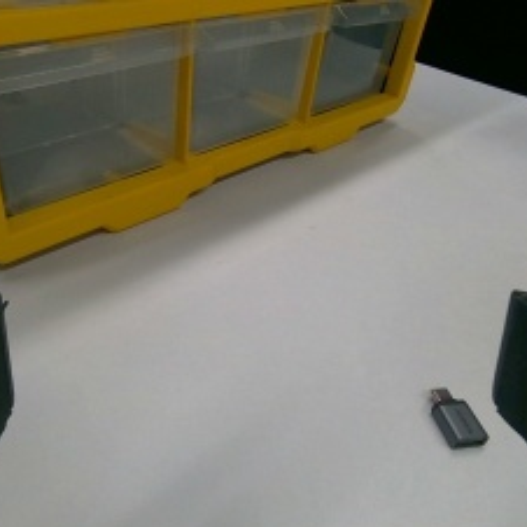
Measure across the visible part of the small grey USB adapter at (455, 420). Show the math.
Real size ≈ 2.5 cm
Opposite edges: (436, 391), (470, 443)
Size in the image = √((470 - 436)² + (443 - 391)²) = 62 px
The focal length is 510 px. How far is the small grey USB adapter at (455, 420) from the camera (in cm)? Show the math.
Distance = focal length · real size / size in the image = 510 · 2.5 / 62 = 20.6 cm
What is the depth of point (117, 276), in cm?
26.4
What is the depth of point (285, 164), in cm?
38.2
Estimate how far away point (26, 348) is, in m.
0.220
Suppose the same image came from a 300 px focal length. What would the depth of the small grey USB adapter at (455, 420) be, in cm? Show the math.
Distance = focal length · real size / size in the image = 300 · 2.5 / 62 = 12.1 cm
